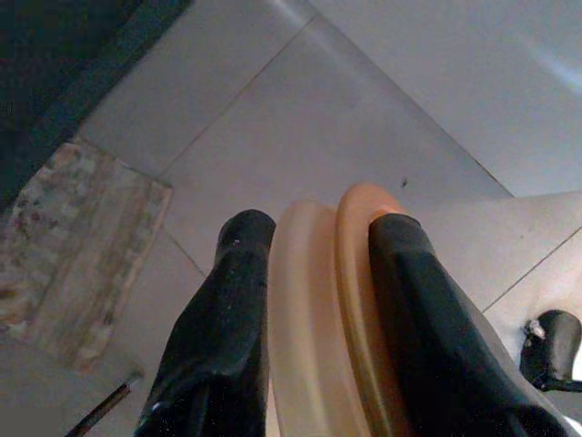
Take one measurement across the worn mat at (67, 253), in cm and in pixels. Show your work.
Physical size: about 41.6 cm
Endpoints: (29, 342), (110, 154)
Apparent size = sqrt((110 - 29)^2 + (342 - 154)^2) = 205 px
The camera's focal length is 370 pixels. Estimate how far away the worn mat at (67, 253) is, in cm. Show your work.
Depth = focal length * physical size / apparent size = 370 * 41.6 / 205 = 75.1 cm
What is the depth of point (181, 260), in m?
0.713
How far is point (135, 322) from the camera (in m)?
0.725
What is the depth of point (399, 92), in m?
0.640
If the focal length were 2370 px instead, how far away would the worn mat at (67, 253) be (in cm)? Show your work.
Depth = focal length * physical size / apparent size = 2370 * 41.6 / 205 = 480.9 cm
